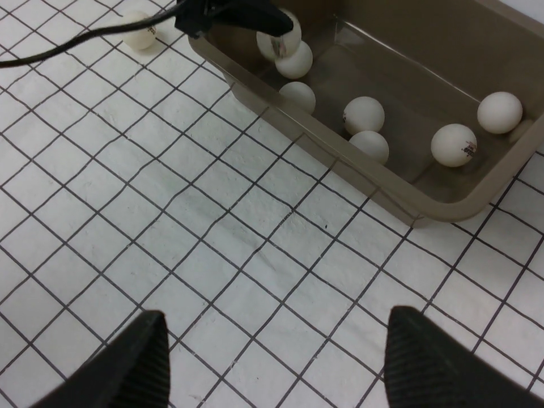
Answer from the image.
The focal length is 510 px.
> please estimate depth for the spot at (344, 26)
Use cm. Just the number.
59.6
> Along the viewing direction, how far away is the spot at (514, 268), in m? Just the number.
0.456
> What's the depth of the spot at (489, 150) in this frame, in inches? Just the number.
20.2
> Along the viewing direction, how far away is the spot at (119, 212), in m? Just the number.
0.481
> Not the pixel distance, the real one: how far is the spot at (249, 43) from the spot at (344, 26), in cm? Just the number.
12.5
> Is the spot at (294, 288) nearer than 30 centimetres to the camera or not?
No
